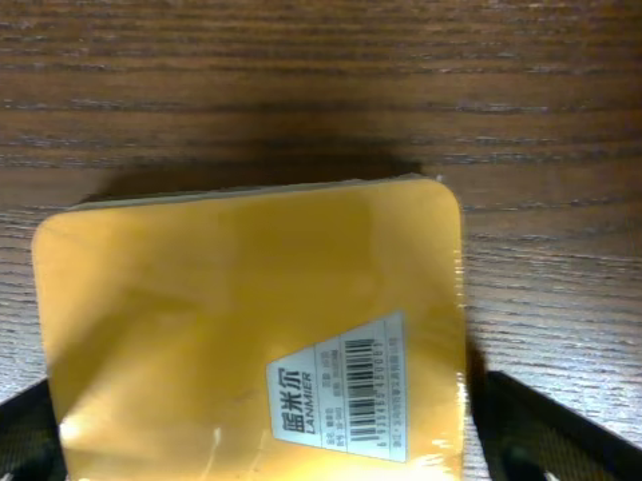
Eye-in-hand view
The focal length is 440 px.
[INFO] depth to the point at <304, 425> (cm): 8.3
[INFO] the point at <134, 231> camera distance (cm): 7.6
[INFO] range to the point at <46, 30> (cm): 8.3
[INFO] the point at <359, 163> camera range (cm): 9.1
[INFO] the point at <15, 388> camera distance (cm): 9.8
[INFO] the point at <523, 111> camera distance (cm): 9.0
